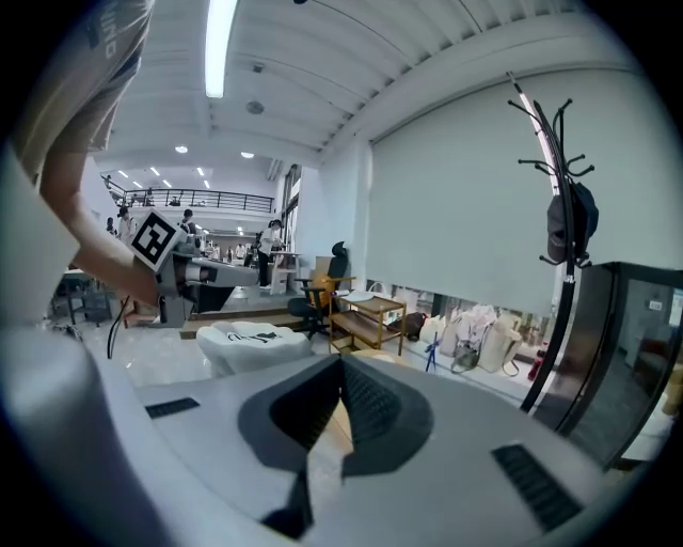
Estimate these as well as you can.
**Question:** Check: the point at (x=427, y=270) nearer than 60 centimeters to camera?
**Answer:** No

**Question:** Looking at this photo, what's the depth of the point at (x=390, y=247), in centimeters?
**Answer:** 166.4 centimeters

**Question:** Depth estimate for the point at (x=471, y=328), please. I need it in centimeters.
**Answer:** 85.4 centimeters

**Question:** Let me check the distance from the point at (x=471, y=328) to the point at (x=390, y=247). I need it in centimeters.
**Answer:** 108.1 centimeters

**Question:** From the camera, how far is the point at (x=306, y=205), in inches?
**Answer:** 127.8 inches

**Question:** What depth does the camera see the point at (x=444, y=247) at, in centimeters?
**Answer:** 117.4 centimeters

